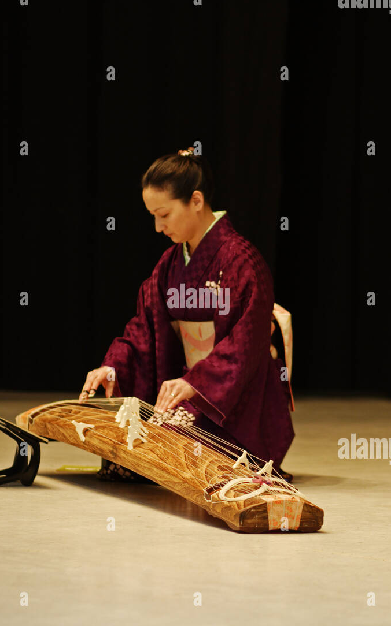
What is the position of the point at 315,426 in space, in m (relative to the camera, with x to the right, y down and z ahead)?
(0.49, 0.46, 8.87)

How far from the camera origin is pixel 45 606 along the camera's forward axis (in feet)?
11.7

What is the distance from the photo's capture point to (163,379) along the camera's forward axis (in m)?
6.34

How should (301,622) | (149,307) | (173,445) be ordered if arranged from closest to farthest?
(301,622), (173,445), (149,307)

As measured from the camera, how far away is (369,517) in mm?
5192

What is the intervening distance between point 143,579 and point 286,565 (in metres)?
0.37

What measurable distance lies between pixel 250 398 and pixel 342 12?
18.2 ft

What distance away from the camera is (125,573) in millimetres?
4036

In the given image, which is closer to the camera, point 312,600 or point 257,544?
point 312,600

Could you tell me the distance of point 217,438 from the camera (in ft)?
19.1

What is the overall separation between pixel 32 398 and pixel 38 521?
17.3ft

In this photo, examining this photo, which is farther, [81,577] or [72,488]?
[72,488]

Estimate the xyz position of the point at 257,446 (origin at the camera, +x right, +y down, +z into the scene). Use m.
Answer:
(0.17, 0.37, 6.00)

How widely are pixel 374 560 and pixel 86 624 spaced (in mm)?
1072

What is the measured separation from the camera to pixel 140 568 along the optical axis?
4.12 metres

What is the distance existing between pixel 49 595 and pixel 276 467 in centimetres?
250

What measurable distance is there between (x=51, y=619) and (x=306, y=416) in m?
6.14

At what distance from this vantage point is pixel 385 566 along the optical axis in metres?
4.20

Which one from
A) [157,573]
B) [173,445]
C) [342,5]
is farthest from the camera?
[342,5]

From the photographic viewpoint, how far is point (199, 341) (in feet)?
20.4

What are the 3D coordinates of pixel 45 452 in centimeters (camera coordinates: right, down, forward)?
(-50, 46, 723)

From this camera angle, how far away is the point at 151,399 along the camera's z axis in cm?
644

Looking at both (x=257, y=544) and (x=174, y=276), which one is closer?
(x=257, y=544)
